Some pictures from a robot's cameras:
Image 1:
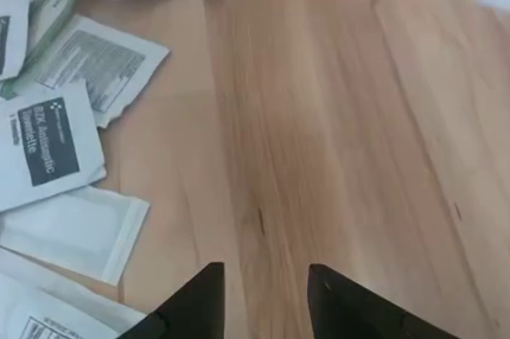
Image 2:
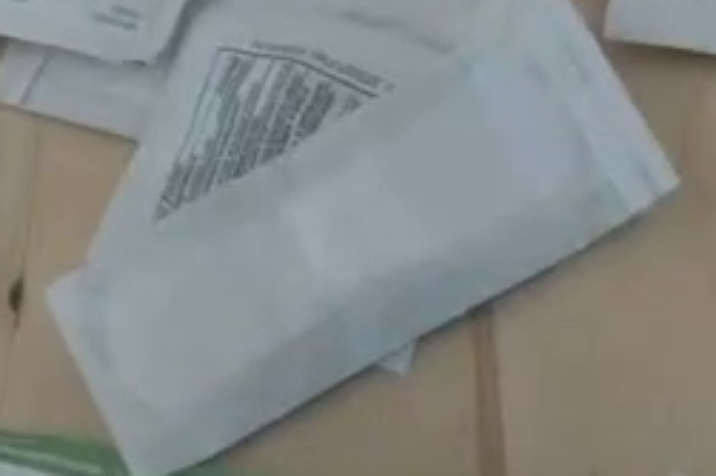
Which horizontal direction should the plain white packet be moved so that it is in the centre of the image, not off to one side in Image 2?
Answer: left
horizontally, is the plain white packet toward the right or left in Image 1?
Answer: left
